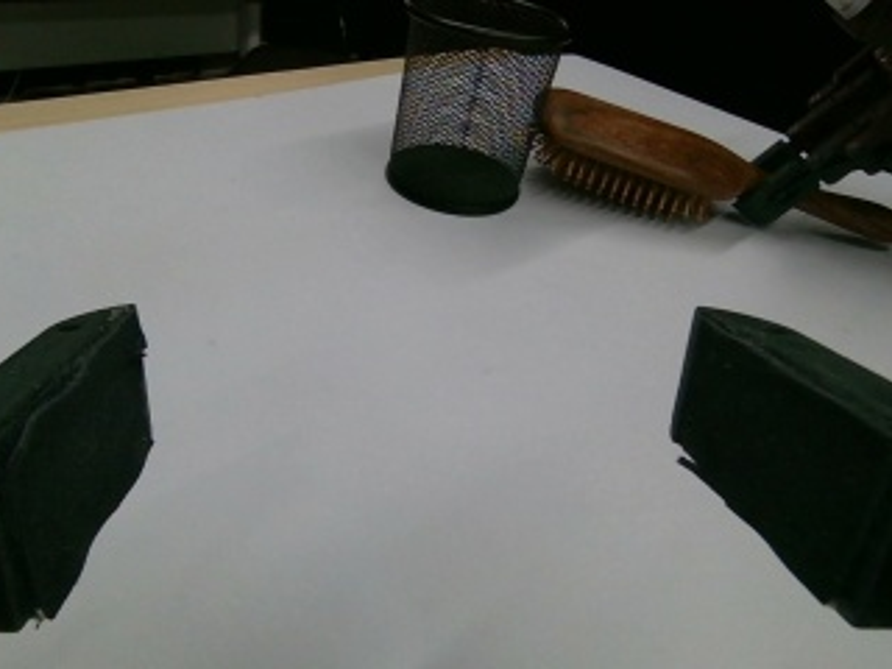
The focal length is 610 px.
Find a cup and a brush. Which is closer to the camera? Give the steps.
Cup: pixel (483, 43), depth: about 29.0 cm
Brush: pixel (634, 160), depth: about 35.4 cm
Depths: 29.0 < 35.4
Answer: cup
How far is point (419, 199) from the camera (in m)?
0.35
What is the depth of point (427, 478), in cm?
20.7
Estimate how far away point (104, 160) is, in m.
0.35
